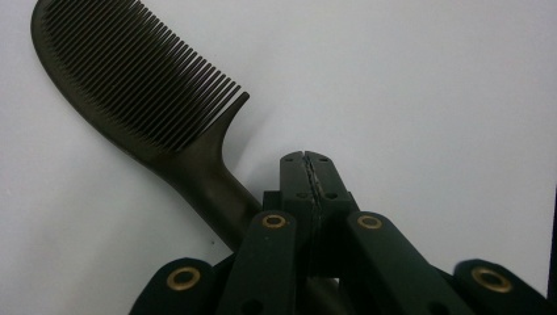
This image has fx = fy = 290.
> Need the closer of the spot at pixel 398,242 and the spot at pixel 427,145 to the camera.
the spot at pixel 398,242
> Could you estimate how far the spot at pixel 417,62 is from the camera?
14.4 cm
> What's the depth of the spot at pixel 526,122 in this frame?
13.8 cm
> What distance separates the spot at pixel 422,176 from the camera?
12.6 cm
